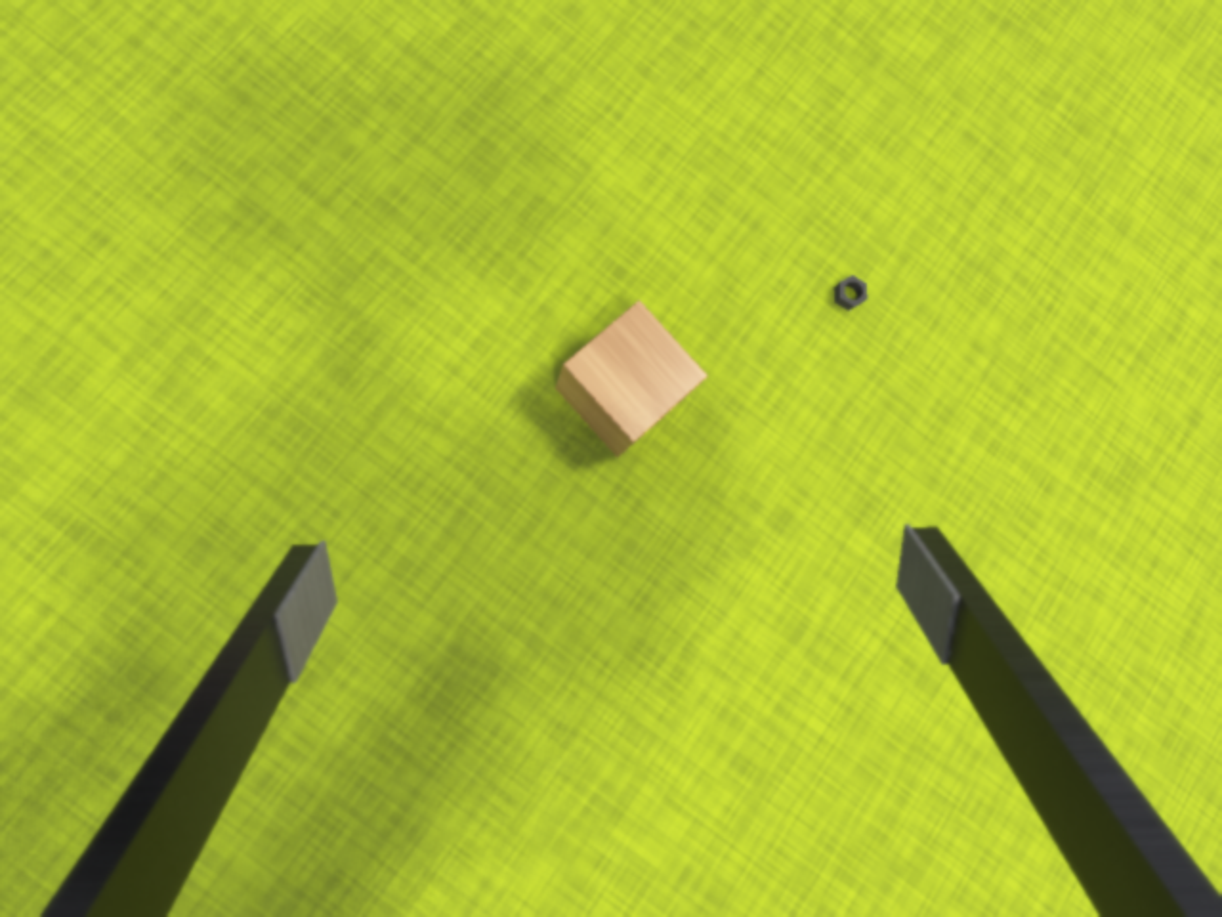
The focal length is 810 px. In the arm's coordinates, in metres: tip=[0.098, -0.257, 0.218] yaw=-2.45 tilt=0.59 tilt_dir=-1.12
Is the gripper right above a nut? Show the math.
Nut: pixel (858, 291)
Where the gripper would land: (553, 571)
Error right in the image: about 0.105 m
Error up in the image: about 0.091 m
Image right, in the arm's axes = (cos(yaw), sin(yaw)) = (cos(-2.45), sin(-2.45)) = (-0.770, -0.638)
Image up, in the arm's axes = (-sin(yaw), cos(yaw)) = (0.638, -0.770)
Move = error right * image right + error up * image up = 0.105 * (-0.770, -0.638) + 0.091 * (0.638, -0.770) = (-0.023, -0.137) m
Target = tip + move = (0.098, -0.257) + (-0.023, -0.137) = (0.075, -0.394) m
Length of the move = sqrt((-0.023)^2 + (-0.137)^2) = 0.139 m
Lined up (within 0.02 m)? 0.139 >= 0.02, so no
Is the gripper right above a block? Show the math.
Block: pixel (629, 379)
Where the gripper would land: (553, 571)
Error right in the image: about 0.020 m
Error up in the image: about 0.054 m
Image right, in the arm's axes = (cos(yaw), sin(yaw)) = (cos(-2.45), sin(-2.45)) = (-0.770, -0.638)
Image up, in the arm's axes = (-sin(yaw), cos(yaw)) = (0.638, -0.770)
Move = error right * image right + error up * image up = 0.020 * (-0.770, -0.638) + 0.054 * (0.638, -0.770) = (0.019, -0.054) m
Target = tip + move = (0.098, -0.257) + (0.019, -0.054) = (0.117, -0.311) m
Length of the move = sqrt(0.019^2 + (-0.054)^2) = 0.057 m
Lined up (within 0.02 m)? 0.057 >= 0.02, so no
